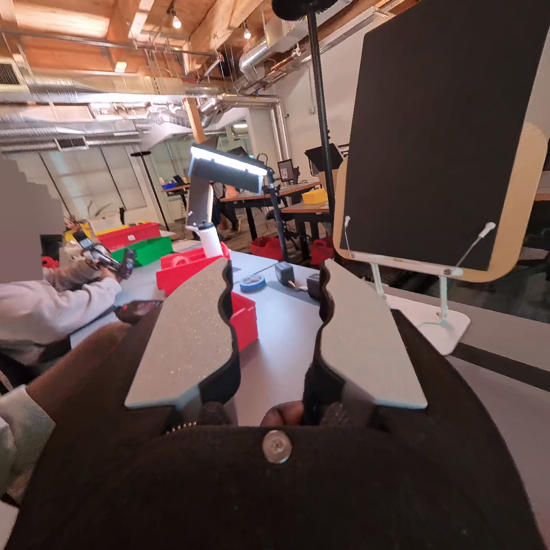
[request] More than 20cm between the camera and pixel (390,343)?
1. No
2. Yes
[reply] 1
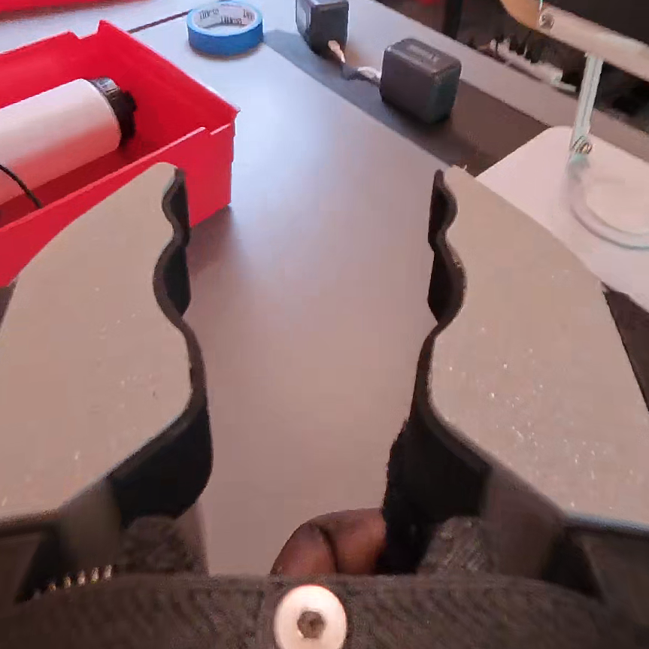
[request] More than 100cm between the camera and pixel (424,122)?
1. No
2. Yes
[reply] 1
